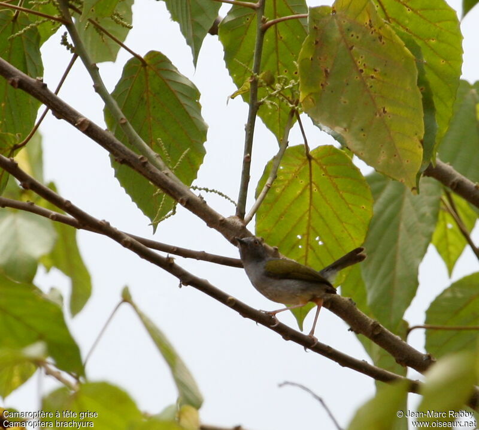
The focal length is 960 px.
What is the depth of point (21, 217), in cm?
55.5
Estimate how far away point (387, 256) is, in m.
0.740
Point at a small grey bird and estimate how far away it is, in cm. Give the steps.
Pixel: (291, 276)
Edge pixels: (243, 265), (335, 288)
Size in pixels = sqrt((335 - 243)^2 + (288 - 265)^2) = 95 px
Physical size ≈ 6.8 cm
Depth = focal length * physical size / size in pixels = 960 * 6.8 / 95 = 68.7 cm
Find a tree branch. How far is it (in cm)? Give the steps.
Pixel: (273, 170)
Edge pixels: (246, 225), (294, 108)
Size in pixels = sqrt((294 - 246)^2 + (225 - 108)^2) = 126 px
Physical size ≈ 7.3 cm
Depth = focal length * physical size / size in pixels = 960 * 7.3 / 126 = 55.6 cm
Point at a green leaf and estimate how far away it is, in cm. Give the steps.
Pixel: (315, 208)
Edge pixels: (300, 327), (326, 147)
Size in pixels = sqrt((326 - 300)^2 + (327 - 147)^2) = 182 px
Physical size ≈ 12.1 cm
Depth = focal length * physical size / size in pixels = 960 * 12.1 / 182 = 63.8 cm
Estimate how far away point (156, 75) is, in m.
0.656
